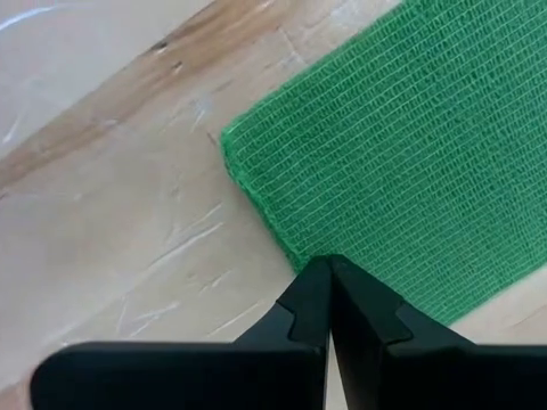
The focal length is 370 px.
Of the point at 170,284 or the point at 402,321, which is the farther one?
the point at 170,284

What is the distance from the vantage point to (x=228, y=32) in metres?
0.083

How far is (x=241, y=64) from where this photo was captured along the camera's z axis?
0.282 ft

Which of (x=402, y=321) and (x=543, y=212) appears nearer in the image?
(x=402, y=321)

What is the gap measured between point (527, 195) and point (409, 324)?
0.077 m

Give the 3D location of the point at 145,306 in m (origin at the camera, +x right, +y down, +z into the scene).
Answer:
(-0.036, 0.029, 0.106)

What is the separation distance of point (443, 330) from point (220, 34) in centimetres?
7.6

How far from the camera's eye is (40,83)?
82 mm

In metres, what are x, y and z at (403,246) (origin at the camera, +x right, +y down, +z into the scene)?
(0.040, 0.013, 0.110)

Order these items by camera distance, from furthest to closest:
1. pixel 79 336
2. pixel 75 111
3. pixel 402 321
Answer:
1. pixel 79 336
2. pixel 75 111
3. pixel 402 321

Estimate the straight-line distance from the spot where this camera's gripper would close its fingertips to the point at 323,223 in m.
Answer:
0.016

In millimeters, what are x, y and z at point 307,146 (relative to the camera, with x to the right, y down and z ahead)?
(9, -15, 94)

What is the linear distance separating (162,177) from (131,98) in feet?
0.064

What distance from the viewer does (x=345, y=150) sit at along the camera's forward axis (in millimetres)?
96

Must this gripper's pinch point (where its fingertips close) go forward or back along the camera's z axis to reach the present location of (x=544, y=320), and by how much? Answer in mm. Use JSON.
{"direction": "forward", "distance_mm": 25}

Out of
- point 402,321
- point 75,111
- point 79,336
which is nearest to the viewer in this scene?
point 402,321

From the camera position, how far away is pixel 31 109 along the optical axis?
8.4cm

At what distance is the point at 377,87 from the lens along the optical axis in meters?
0.092

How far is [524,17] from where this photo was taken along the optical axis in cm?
9.1

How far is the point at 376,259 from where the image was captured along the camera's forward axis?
4.32 inches

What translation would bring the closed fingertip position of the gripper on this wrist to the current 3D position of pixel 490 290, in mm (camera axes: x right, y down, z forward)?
(59, 10, 14)

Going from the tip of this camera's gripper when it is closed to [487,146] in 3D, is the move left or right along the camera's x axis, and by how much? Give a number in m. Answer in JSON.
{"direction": "right", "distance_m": 0.044}

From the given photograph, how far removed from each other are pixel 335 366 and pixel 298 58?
0.319ft

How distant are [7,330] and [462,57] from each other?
14.0cm

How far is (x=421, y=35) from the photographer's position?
89 millimetres

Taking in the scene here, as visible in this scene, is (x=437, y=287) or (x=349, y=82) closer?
(x=349, y=82)

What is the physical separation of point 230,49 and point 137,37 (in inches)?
0.78
